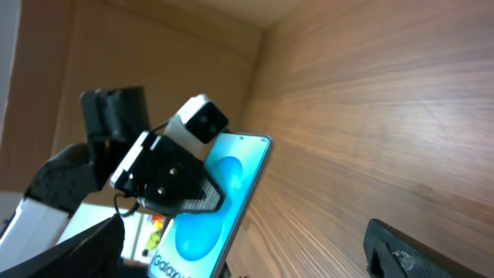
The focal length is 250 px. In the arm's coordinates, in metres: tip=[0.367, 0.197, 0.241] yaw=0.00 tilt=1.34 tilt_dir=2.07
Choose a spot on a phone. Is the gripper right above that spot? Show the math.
Phone: pixel (208, 224)
Where the gripper would land: right of the picture
Gap right in the picture ≈ -0.110 m
Gap up in the picture ≈ 0.032 m
Picture right, in the arm's axes = (cos(yaw), sin(yaw)) = (cos(0.00), sin(0.00)) = (1.000, 0.000)
Picture up, in the arm's axes = (-sin(yaw), cos(yaw)) = (0.000, 1.000)
Move = gap right × picture right + gap up × picture up = -0.110 × (1.000, 0.000) + 0.032 × (0.000, 1.000) = (-0.110, 0.032) m
Goal = tip + move = (0.367, 0.197) + (-0.110, 0.032) = (0.257, 0.229) m
Distance to move = √((-0.110)² + 0.032²) = 0.115 m
Lined up (within 0.02 m)? 0.115 ≥ 0.02, so no
